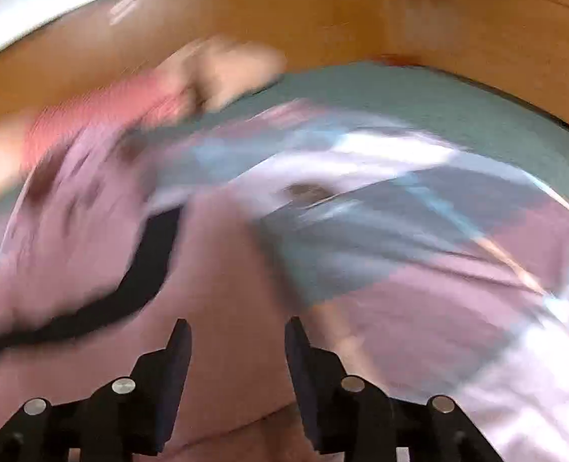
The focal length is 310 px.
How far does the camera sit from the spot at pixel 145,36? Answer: 86.4cm
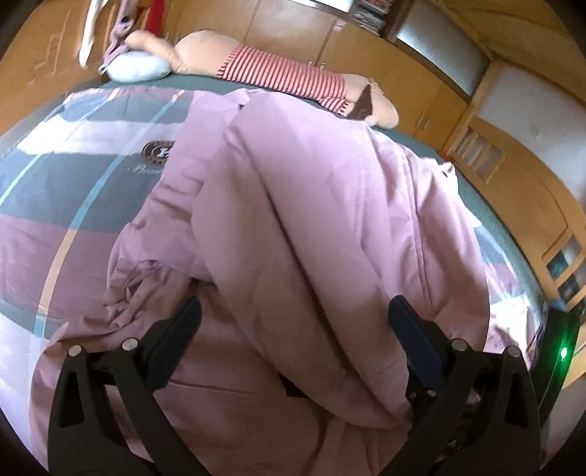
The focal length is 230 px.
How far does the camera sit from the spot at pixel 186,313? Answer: 9.0cm
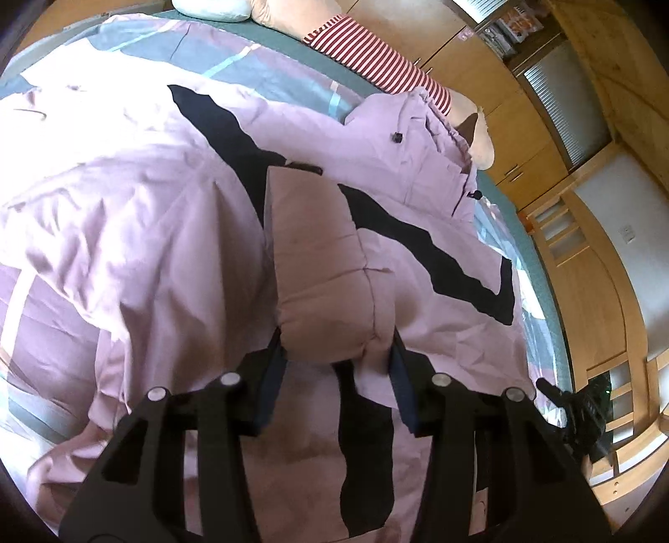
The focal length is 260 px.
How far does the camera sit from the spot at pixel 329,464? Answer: 11.2cm
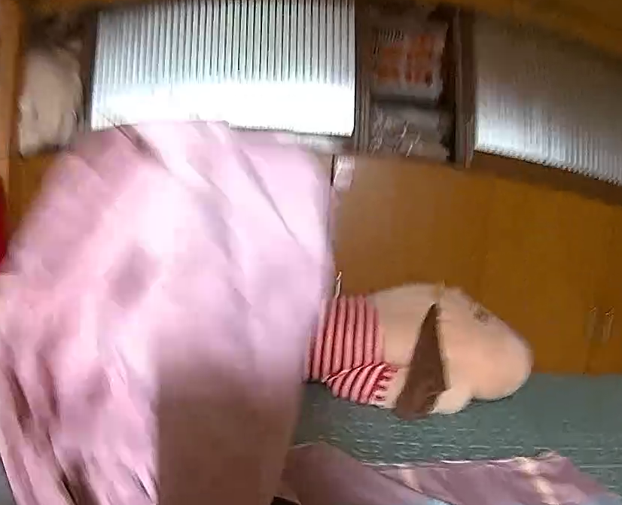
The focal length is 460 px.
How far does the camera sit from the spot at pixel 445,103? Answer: 130.3cm
